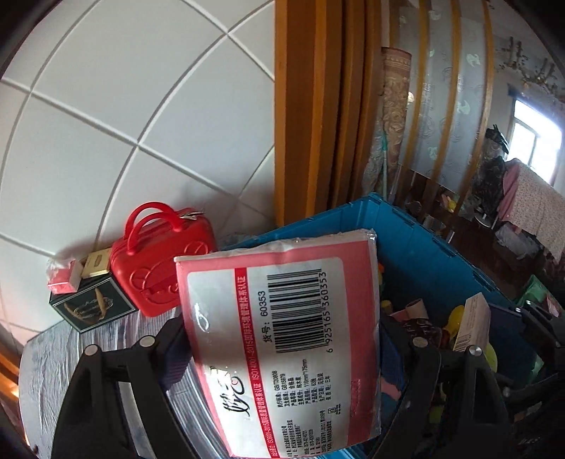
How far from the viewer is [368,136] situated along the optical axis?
85.0 cm

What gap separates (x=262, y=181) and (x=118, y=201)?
535 mm

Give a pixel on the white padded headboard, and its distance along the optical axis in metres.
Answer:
[141,105], 0.405 metres

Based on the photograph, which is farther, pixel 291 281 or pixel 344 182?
pixel 344 182

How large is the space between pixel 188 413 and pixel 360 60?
1.221 metres

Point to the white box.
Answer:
(471, 321)

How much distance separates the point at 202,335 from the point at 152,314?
0.590 metres

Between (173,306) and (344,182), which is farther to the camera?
(344,182)

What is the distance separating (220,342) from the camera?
7.9cm

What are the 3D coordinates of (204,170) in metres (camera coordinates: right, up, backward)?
(-0.251, 0.221, -0.648)

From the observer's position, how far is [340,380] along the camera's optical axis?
77 millimetres

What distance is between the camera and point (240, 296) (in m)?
0.081

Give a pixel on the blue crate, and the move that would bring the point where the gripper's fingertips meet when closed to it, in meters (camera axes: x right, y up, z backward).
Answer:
[417,240], offset (0.296, 0.031, -0.280)

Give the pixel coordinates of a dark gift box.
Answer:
(92, 307)

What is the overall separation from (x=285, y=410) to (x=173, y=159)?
66.3 cm

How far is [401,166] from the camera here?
120.6 cm

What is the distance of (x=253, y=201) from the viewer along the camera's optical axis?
85.0 cm

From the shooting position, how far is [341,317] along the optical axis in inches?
3.18

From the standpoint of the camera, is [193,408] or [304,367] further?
[193,408]

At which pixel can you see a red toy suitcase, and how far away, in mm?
(159,265), 468 mm

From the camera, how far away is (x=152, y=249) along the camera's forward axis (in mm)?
454

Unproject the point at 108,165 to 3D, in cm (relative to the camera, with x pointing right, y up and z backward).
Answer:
(-47.6, 20.1, -43.0)
